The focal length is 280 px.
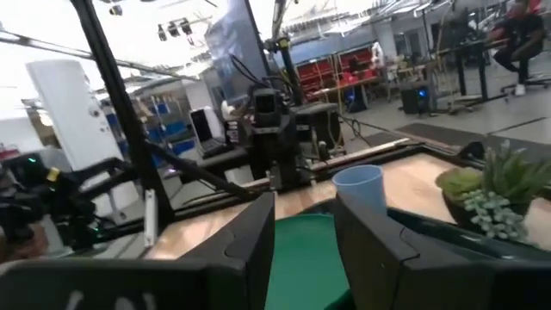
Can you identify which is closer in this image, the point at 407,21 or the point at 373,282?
the point at 373,282

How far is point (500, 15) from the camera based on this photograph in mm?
3686

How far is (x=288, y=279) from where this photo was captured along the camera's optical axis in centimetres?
39.5

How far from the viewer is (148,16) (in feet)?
10.963

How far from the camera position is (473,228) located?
1.201 feet

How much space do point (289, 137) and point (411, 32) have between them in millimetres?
4246

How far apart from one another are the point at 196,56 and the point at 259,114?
3323 millimetres

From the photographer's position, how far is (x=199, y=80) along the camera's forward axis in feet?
11.636

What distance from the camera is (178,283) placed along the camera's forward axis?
0.112 feet

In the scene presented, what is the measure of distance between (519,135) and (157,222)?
2.963 meters

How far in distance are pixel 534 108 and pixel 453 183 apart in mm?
3517

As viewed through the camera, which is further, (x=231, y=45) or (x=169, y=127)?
(x=169, y=127)

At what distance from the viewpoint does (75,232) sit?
764 millimetres

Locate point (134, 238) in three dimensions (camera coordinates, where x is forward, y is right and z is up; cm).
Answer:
(73.2, -37.3, -21.6)

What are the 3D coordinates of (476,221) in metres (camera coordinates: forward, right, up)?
(0.351, 0.255, -0.083)

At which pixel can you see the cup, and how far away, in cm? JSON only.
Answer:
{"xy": [359, 187], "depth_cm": 40.7}

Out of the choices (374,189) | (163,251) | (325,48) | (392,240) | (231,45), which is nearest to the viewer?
(392,240)

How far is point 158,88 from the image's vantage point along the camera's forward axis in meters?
3.395
